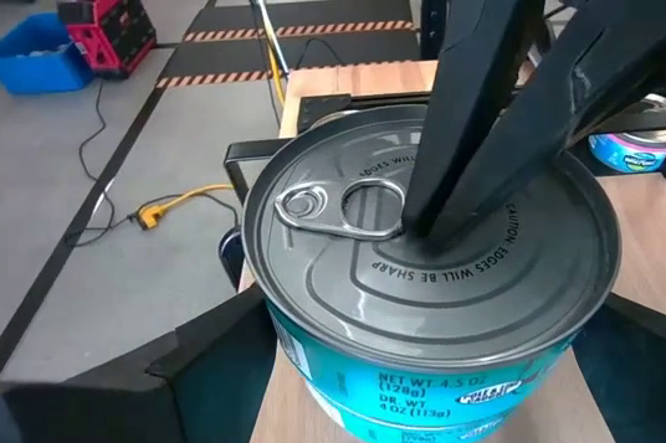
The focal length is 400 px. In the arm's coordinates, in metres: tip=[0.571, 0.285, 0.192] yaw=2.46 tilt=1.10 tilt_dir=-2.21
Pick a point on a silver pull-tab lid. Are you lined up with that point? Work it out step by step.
Silver pull-tab lid: at (435, 250)
Spot straight below the gripper: (426, 297)
Offset right in the image ~ 0.003 m
Offset up in the image ~ -0.008 m, ignoring height (the point only appears above the landing spot because of the viewpoint)
Image right, in the arm's axes = (cos(yaw), sin(yaw)) = (cos(2.46), sin(2.46)) = (-0.777, 0.630)
Image up, in the arm's axes = (-sin(yaw), cos(yaw)) = (-0.630, -0.777)
Move = offset right * image right + offset up * image up = 0.003 * (-0.777, 0.630) + (-0.008) * (-0.630, -0.777) = (0.003, 0.008) m
Target = tip + move = (0.571, 0.285) + (0.003, 0.008) = (0.574, 0.293) m
Distance to move = sqrt(0.003**2 + 0.008**2) = 0.009 m
Lined up (within 0.02 m)? 0.009 < 0.02, so yes
